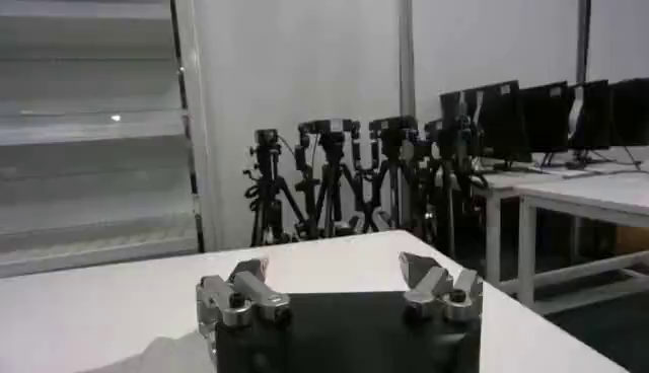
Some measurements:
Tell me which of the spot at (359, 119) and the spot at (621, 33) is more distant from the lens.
the spot at (621, 33)
